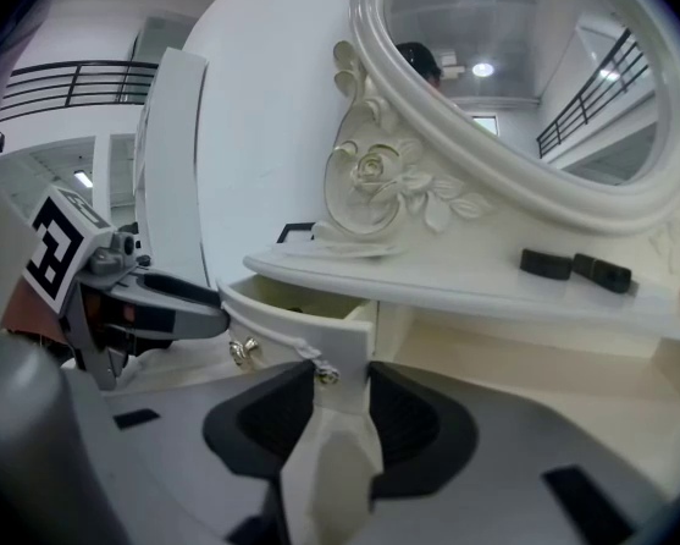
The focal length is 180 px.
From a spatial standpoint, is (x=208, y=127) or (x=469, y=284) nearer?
(x=469, y=284)

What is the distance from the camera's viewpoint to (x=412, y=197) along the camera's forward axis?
0.20 m

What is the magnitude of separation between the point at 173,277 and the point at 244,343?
125 mm

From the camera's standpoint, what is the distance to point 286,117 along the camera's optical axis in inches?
13.18

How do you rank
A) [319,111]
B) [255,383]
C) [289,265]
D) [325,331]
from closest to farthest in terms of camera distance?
[255,383]
[325,331]
[289,265]
[319,111]

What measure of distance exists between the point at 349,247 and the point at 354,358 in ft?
0.48

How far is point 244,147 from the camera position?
1.455 ft

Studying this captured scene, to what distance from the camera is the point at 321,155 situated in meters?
0.31

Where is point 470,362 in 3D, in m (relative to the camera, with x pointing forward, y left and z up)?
(0.150, -0.130, -0.090)

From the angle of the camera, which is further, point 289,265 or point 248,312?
point 289,265

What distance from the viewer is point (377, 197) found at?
0.21 metres

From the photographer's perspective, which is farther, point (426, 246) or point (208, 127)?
point (208, 127)

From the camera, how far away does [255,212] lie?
463mm

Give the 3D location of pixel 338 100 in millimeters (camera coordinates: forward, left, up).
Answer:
(259, 3, 310)

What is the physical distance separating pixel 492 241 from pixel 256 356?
24.8 cm

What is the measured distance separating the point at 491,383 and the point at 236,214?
2.252 feet

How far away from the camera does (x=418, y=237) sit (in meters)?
0.20

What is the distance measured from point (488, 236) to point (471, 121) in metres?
0.12

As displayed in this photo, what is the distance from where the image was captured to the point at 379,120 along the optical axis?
0.19m

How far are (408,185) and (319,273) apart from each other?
0.15m

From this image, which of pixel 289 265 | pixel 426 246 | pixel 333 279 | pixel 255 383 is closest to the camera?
pixel 255 383

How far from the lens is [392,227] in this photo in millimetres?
217

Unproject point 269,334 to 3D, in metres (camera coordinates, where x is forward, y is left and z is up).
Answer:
(0.117, 0.048, -0.042)
